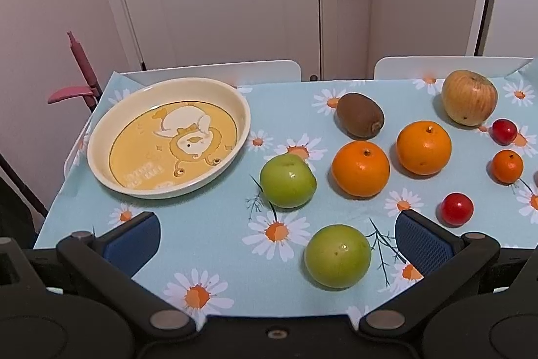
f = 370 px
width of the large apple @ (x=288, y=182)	0.048 m
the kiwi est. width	0.061 m
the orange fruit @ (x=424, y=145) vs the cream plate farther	The cream plate
